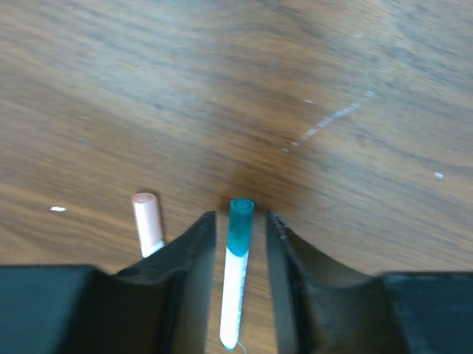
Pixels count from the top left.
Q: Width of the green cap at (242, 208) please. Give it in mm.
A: About 12 millimeters, judging by the image.
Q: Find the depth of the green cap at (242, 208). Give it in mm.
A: Estimated at 148 millimeters.
